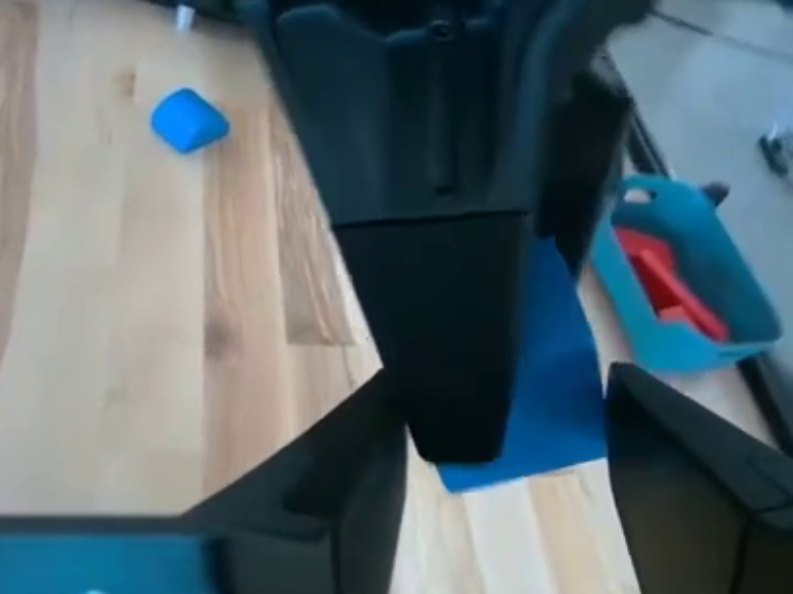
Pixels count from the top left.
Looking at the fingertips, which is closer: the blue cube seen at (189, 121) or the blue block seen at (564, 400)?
blue block
